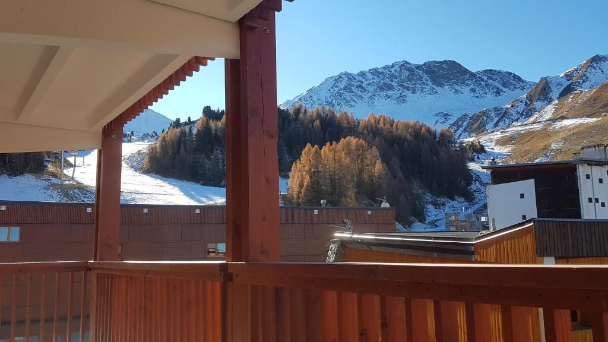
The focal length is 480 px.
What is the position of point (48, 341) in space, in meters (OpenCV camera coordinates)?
(-5.99, 3.99, 11.30)

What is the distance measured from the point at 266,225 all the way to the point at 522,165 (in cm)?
3199

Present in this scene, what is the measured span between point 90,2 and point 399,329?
1968 millimetres

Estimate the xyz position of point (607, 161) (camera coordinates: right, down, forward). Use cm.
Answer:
(1930, -62, 3062)

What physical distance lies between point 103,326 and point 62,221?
1488cm

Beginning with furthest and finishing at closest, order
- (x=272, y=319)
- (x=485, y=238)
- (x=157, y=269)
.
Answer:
(x=485, y=238) > (x=157, y=269) > (x=272, y=319)

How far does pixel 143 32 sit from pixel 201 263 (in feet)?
3.88

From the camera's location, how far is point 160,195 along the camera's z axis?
160 feet

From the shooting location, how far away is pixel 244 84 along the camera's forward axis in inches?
95.0

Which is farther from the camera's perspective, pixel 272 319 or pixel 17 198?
pixel 17 198

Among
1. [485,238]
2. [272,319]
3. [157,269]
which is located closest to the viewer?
[272,319]

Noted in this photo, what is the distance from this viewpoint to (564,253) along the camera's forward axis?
34.1 ft

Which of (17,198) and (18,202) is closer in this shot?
(18,202)

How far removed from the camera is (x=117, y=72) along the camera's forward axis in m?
3.80

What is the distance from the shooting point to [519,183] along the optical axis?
3114 cm

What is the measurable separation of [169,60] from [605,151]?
39985 millimetres

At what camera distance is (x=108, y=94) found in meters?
4.37

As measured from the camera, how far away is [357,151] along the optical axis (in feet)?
231

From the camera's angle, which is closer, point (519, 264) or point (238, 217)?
point (519, 264)

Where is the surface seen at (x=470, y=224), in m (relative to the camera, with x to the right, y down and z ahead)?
(16.99, 5.48, 49.16)

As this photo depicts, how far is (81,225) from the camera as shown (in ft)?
57.8

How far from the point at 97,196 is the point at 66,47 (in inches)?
100

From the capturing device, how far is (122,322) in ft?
11.6
